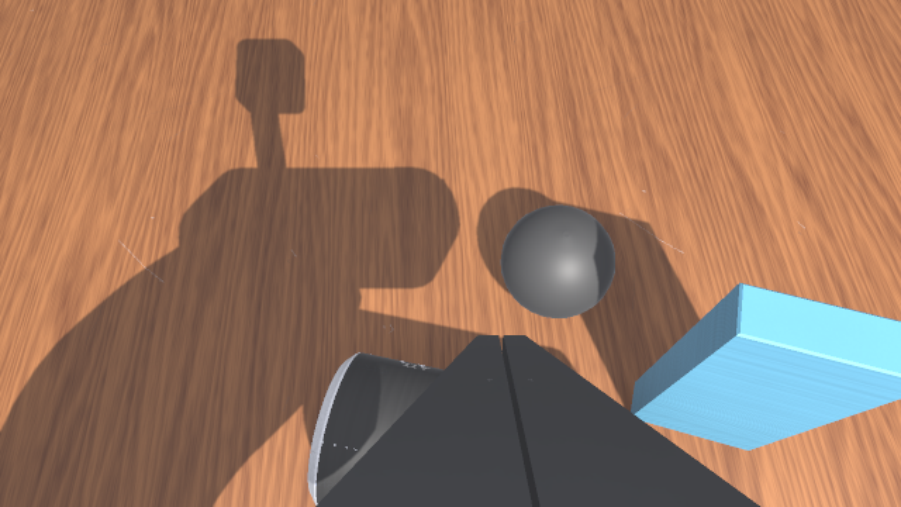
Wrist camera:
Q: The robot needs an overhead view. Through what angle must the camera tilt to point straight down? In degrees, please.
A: 27°
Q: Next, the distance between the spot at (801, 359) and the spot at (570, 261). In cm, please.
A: 10.6 centimetres
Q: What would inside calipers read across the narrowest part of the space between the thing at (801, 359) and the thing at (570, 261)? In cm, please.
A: 3.8 centimetres
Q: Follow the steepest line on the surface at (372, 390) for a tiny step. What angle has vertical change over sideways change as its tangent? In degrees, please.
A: 21°
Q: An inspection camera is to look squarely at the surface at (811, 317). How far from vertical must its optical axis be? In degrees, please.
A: 0°
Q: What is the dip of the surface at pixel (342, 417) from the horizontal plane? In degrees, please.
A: 2°
